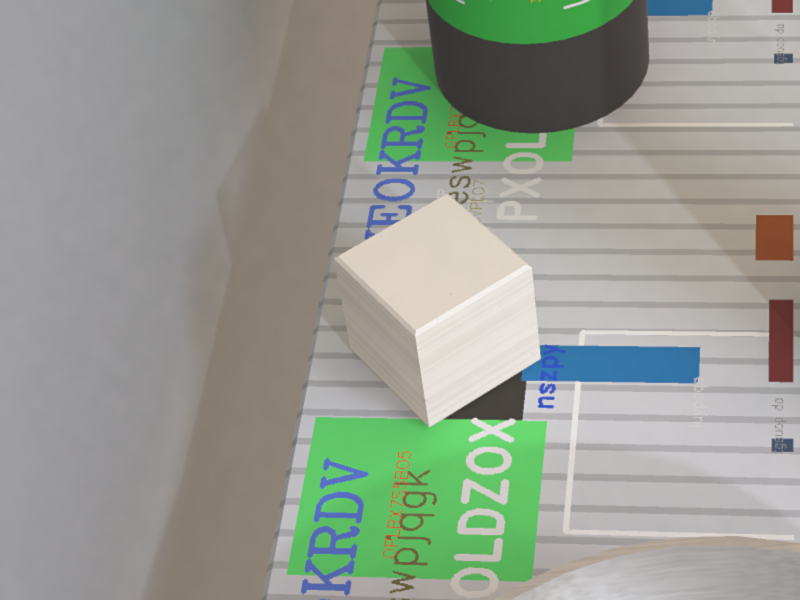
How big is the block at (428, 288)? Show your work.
Real size ≈ 5.9 cm
Opposite edges: (390, 226), (490, 388)
Apparent size = sqrt((490 - 390)^2 + (388 - 226)^2) = 190 px
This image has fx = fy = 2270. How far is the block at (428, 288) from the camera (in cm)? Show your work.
Depth = focal length * real size / apparent size = 2270 * 5.9 / 190 = 70.5 cm
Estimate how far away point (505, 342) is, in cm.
68.7
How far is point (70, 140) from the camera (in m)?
0.617
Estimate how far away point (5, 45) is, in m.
0.563
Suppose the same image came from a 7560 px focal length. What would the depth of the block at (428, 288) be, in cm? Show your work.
Depth = focal length * real size / apparent size = 7560 * 5.9 / 190 = 234.8 cm
